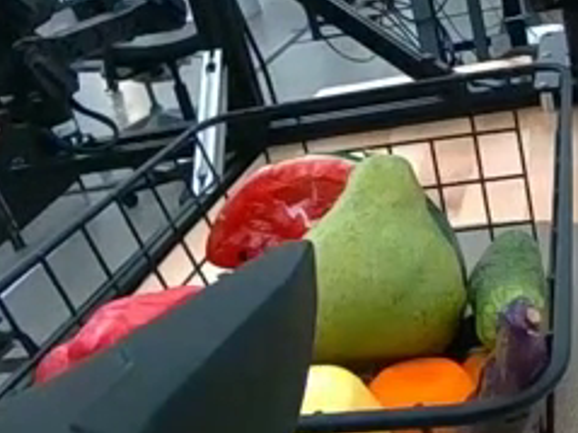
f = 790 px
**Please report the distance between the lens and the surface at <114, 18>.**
45.7 inches

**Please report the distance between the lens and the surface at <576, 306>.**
16.4 inches

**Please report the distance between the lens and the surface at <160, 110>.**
42.0 inches

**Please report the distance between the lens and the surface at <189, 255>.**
24.7 inches

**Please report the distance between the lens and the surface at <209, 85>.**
32.2 inches

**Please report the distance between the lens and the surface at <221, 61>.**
33.2 inches

